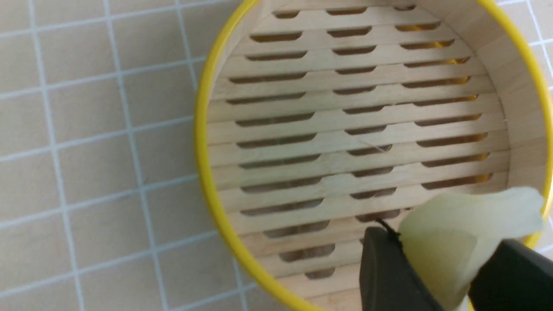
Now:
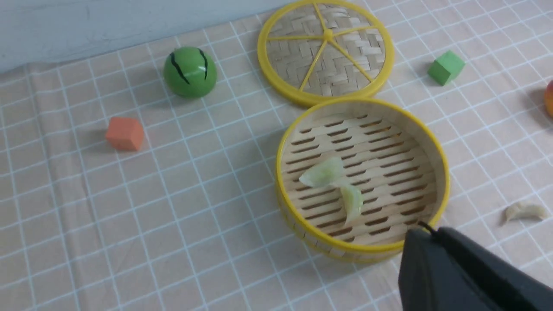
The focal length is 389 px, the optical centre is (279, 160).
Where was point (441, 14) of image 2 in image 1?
out of view
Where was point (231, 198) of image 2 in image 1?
[105, 128]
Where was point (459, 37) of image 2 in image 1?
out of view
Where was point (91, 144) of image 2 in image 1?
out of view
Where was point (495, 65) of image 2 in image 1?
out of view
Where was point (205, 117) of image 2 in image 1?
out of view
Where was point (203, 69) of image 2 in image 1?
out of view
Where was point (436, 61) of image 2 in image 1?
out of view
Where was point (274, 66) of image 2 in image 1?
out of view
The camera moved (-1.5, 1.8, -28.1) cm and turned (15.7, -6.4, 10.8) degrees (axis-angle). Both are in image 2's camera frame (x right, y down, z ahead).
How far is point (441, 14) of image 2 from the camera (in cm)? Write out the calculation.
Same point in image 1: out of view, so can't triangulate
Estimated depth ~ 74.3 cm
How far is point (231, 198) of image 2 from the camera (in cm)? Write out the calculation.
Same point in image 1: (105, 128)
Lens distortion: small
With the camera's turn undone = (105, 128) rotated by (-15.7, 6.4, -10.8) degrees = (158, 263)
Disparity in x = 158 - 231 = -73 px
Pixels from centre = 158 - 279 = -121 px
Depth = (focal length * move right - pixels from centre * move ahead) / disparity = (389 * (-1.5) - (-121) * (-28.1)) / (-73) = (-583.5 - 3400.1) / (-73) = -3983.6 / (-73) = 54.6 cm
